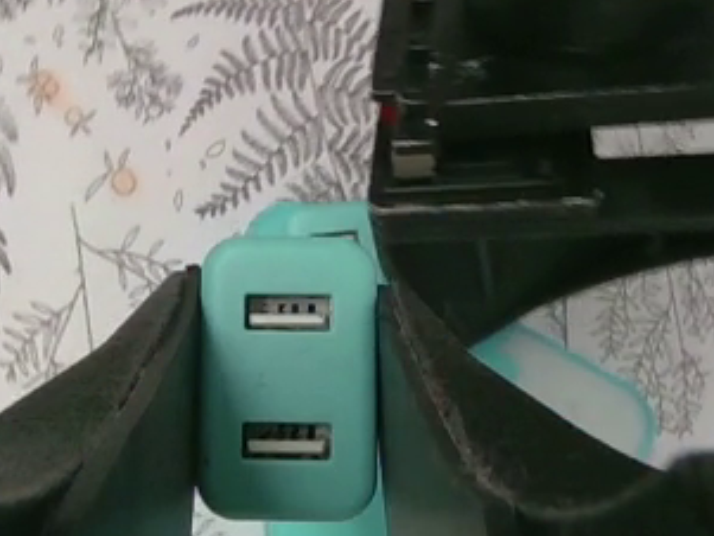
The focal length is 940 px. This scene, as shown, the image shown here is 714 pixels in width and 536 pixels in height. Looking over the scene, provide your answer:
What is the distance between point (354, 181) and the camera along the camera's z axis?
32.8 centimetres

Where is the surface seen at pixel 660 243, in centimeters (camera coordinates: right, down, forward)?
(6.8, -0.6, 21.5)

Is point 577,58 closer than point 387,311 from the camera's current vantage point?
No

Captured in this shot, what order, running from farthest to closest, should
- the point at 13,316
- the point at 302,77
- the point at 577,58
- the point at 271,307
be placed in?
the point at 302,77 → the point at 13,316 → the point at 577,58 → the point at 271,307

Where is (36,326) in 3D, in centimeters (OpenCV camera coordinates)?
(-10.1, 1.8, 29.1)

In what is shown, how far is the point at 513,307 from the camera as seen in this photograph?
25.1cm

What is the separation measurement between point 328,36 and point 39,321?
0.14 meters

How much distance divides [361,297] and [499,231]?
85mm

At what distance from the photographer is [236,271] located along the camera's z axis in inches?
5.05

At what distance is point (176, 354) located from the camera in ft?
0.35

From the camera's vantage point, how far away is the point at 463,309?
0.25 metres

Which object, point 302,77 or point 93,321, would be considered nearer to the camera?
point 93,321

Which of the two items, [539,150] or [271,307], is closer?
[271,307]

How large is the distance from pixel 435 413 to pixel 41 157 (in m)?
0.24

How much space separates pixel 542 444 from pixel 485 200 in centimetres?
12.5

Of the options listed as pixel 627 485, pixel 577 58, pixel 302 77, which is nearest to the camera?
pixel 627 485

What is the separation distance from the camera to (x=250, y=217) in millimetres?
316

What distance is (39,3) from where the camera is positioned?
0.31 meters

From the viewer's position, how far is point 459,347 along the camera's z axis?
114 mm

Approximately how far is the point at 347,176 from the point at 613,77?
0.14m

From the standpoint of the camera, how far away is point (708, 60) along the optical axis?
0.636ft

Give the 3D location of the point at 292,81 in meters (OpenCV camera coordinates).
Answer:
(-0.023, -0.067, 0.329)

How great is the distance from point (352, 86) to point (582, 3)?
15.5 cm
